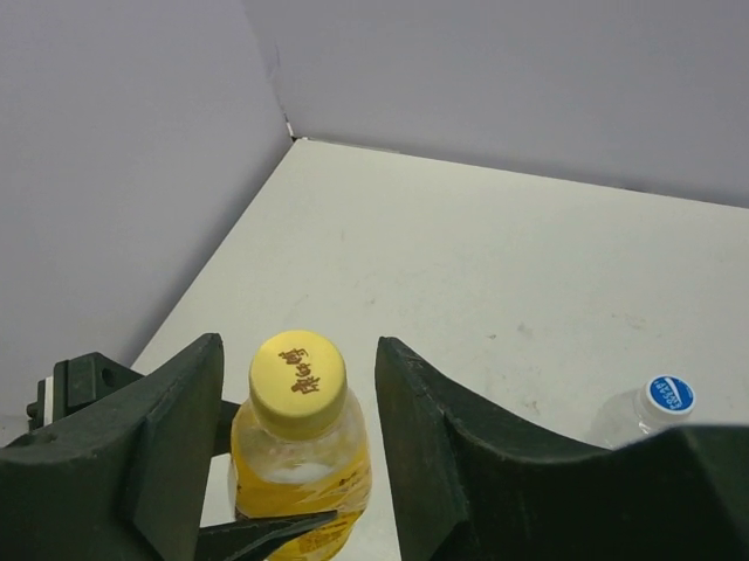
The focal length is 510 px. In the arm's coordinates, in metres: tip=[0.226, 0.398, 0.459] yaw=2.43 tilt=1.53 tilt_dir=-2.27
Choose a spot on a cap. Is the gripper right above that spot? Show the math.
Cap: pixel (299, 390)
Spot straight below the gripper: (306, 357)
Error right in the image: about -0.002 m
Error up in the image: about -0.011 m
Image right, in the arm's axes = (cos(yaw), sin(yaw)) = (cos(2.43), sin(2.43)) = (-0.757, 0.653)
Image up, in the arm's axes = (-sin(yaw), cos(yaw)) = (-0.653, -0.757)
Move = error right * image right + error up * image up = -0.002 * (-0.757, 0.653) + (-0.011) * (-0.653, -0.757) = (0.009, 0.007) m
New position = tip + move = (0.226, 0.398) + (0.009, 0.007) = (0.235, 0.405) m
Distance to move = sqrt(0.009^2 + 0.007^2) = 0.011 m
Lined up (within 0.02 m)? 0.011 < 0.02, so yes
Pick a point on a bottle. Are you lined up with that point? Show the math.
Bottle: pixel (651, 408)
Spot straight below the gripper: (306, 357)
Error right in the image: about 0.172 m
Error up in the image: about 0.060 m (measured parallel to the ground, though from here the point appears below the landing spot)
Image right, in the arm's axes = (cos(yaw), sin(yaw)) = (cos(2.43), sin(2.43)) = (-0.757, 0.653)
Image up, in the arm's axes = (-sin(yaw), cos(yaw)) = (-0.653, -0.757)
Move = error right * image right + error up * image up = 0.172 * (-0.757, 0.653) + 0.060 * (-0.653, -0.757) = (-0.169, 0.067) m
New position = tip + move = (0.226, 0.398) + (-0.169, 0.067) = (0.057, 0.465) m
Distance to move = sqrt((-0.169)^2 + 0.067^2) = 0.182 m
Lined up (within 0.02 m)? 0.182 >= 0.02, so no
